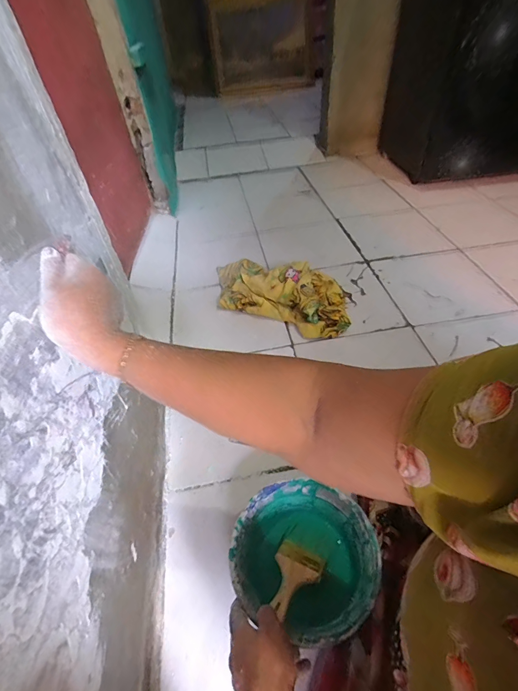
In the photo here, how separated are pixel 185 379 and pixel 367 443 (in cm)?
16.2

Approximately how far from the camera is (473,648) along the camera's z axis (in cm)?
20.5

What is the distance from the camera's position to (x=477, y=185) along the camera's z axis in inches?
56.33

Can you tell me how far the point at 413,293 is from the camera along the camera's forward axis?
94.9 cm

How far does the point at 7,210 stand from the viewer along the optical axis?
0.299 meters

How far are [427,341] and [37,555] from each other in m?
0.816

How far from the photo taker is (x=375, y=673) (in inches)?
14.37

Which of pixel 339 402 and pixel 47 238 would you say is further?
pixel 47 238

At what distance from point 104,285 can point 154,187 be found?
1.190 m

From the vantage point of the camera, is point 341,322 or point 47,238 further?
point 341,322

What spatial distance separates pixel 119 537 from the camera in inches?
16.14

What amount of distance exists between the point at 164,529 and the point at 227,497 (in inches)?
4.59

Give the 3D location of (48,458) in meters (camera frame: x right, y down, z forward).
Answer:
(-0.186, 0.099, 0.294)

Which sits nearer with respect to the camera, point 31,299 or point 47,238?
point 31,299

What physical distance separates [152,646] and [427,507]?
467 millimetres

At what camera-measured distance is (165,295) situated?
1024mm

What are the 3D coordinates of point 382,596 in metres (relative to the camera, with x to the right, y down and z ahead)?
(0.151, 0.308, 0.411)

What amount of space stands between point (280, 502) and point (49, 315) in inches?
17.41

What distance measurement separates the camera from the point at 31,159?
0.355 metres

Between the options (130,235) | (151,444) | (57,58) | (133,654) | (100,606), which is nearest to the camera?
(100,606)

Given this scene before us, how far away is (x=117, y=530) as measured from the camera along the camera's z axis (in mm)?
407

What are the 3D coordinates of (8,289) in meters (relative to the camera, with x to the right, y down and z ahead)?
(-0.210, -0.047, 0.280)

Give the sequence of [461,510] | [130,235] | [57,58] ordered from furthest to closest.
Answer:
[130,235]
[57,58]
[461,510]
